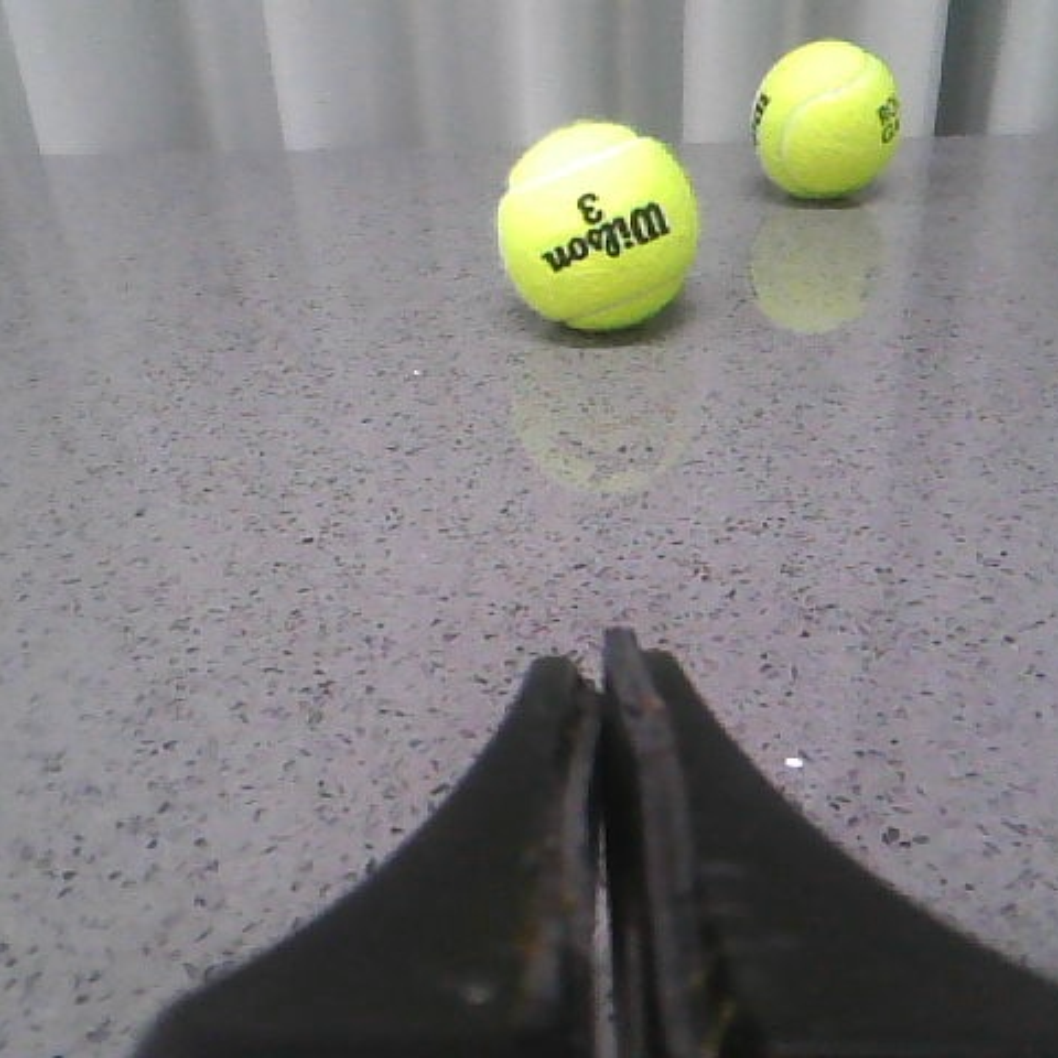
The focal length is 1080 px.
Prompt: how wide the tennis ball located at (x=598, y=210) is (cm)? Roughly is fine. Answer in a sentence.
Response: Edge to edge, the tennis ball located at (x=598, y=210) spans 7 cm.

